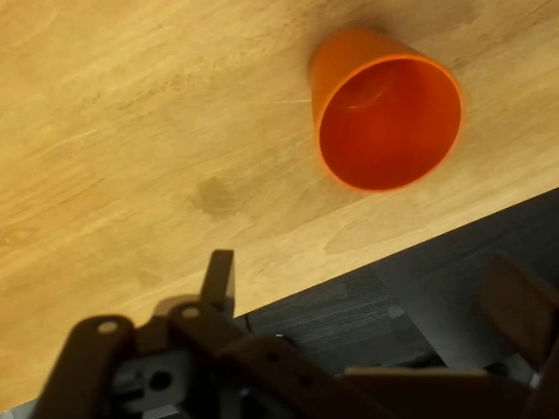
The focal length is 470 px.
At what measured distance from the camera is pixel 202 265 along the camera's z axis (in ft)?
1.28

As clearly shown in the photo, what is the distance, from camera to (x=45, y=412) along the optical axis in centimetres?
8.2

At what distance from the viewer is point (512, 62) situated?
1.013 ft

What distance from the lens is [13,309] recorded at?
1.307 feet

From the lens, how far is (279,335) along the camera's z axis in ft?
5.18

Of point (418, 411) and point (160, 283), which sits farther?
point (160, 283)

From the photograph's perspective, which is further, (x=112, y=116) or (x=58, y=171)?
(x=58, y=171)

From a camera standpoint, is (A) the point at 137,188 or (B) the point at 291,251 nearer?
(A) the point at 137,188

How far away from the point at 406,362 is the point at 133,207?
5.353ft

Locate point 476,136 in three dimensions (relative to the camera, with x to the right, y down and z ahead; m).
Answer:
(0.142, -0.053, 0.341)

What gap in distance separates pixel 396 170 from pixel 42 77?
219 millimetres

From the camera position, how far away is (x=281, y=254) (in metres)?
0.39

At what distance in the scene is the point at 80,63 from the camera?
11.02 inches

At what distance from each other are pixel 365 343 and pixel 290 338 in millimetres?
275

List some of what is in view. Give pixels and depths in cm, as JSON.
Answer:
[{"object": "orange cup", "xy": [389, 120], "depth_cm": 29.1}]

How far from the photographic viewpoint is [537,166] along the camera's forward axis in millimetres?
362

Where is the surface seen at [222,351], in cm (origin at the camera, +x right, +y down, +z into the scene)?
(-1.2, 2.9, 9.4)

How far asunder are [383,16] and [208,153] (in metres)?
0.14
